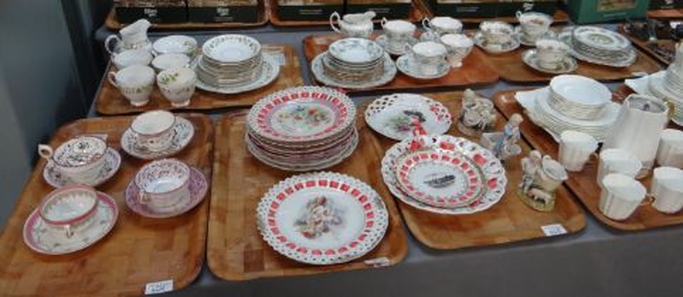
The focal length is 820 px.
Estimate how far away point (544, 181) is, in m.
1.383
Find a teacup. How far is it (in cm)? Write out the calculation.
Position in the image: (77, 157)
Opposite edges: (38, 153), (105, 159)
Apparent size = sqrt((105 - 38)**2 + (159 - 153)**2) = 67 px
Real size ~ 11.8 cm
Depth = focal length * real size / apparent size = 820 * 11.8 / 67 = 144.4 cm
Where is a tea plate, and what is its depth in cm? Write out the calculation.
Position in the image: (322, 218)
Opposite edges: (257, 217), (387, 219)
Apparent size = sqrt((387 - 257)**2 + (219 - 217)**2) = 130 px
Real size ~ 21.4 cm
Depth = focal length * real size / apparent size = 820 * 21.4 / 130 = 135.0 cm
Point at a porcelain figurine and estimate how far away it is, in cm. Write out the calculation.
Position in the image: (540, 181)
Opposite edges: (537, 210), (540, 153)
Apparent size = sqrt((540 - 537)**2 + (210 - 153)**2) = 57 px
Real size ~ 9.6 cm
Depth = focal length * real size / apparent size = 820 * 9.6 / 57 = 138.1 cm
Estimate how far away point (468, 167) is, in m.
1.462
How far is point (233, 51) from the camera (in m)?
1.764
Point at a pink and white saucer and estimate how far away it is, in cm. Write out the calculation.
Position in the image: (176, 208)
Opposite edges: (129, 207), (207, 190)
Apparent size = sqrt((207 - 129)**2 + (207 - 190)**2) = 80 px
Real size ~ 13.5 cm
Depth = focal length * real size / apparent size = 820 * 13.5 / 80 = 138.4 cm
